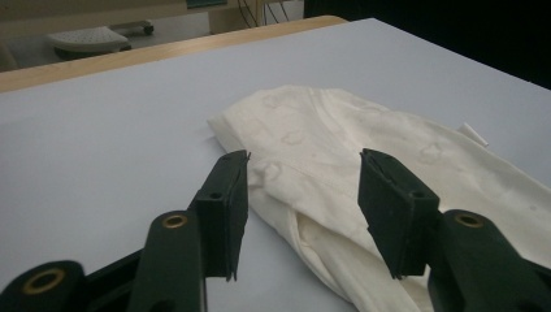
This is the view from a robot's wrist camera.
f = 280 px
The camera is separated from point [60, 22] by 1072 millimetres.
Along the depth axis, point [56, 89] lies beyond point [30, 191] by 94 millimetres.
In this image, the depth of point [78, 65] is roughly 365 millimetres.
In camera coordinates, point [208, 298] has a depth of 150 millimetres.
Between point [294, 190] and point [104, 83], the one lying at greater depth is point [104, 83].
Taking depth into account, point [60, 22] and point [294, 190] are 1342 millimetres apart.
